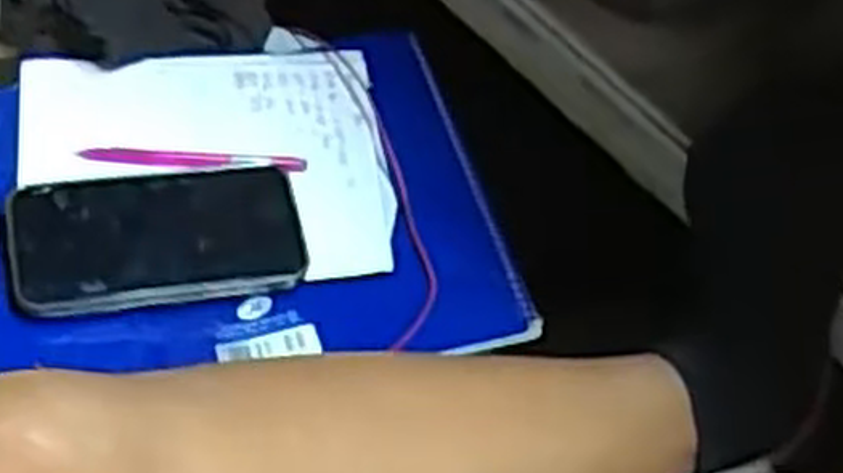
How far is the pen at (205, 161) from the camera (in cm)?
74.6
